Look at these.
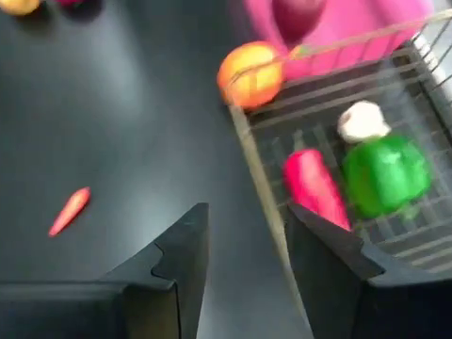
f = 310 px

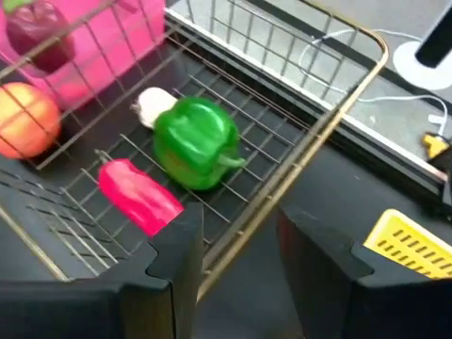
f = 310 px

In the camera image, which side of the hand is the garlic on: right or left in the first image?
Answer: Right
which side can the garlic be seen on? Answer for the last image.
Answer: Left
